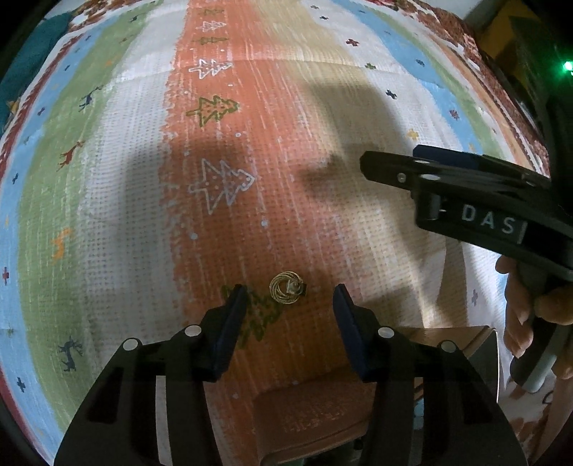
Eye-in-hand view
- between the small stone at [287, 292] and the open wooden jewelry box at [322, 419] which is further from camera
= small stone
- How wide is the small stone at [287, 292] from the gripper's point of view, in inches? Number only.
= 0.8
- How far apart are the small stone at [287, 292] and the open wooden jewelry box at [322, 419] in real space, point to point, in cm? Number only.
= 7.5
